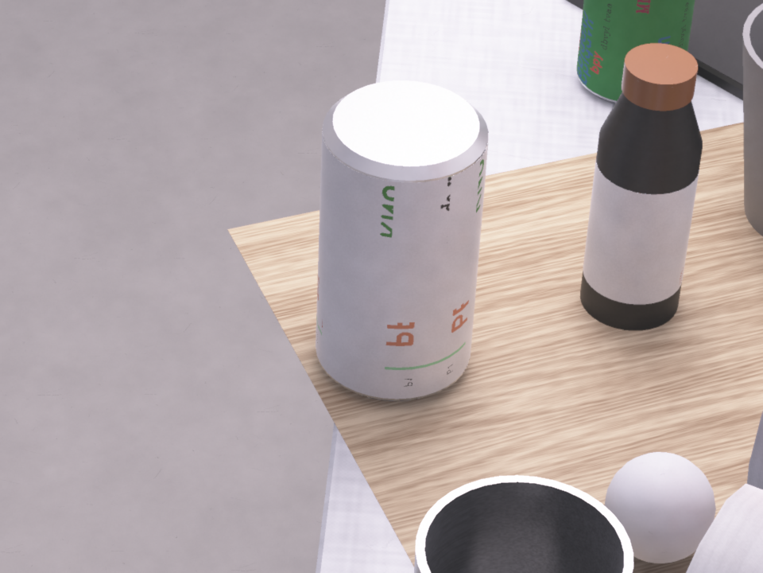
From the viewpoint of this photo, the can at (399, 239) is 94.7 cm away.
The straight-line distance between the can at (399, 239) and pixel (488, 210) is 17.0 cm.
Judging by eye, the ball at (662, 506) is 91.2 cm from the camera.
In this image, the depth of the bottle at (643, 192) is roughly 100.1 cm.
The vector from the bottle at (643, 192) to pixel (339, 269) has a length of 13.3 cm.
Seen from the camera, pixel (21, 231) lies further off than pixel (339, 269) by about 121.2 cm.
Between pixel (459, 247) and pixel (488, 210), the one that lies farther from the camera is pixel (488, 210).
The distance from the camera to pixel (425, 463) is 97.8 cm.
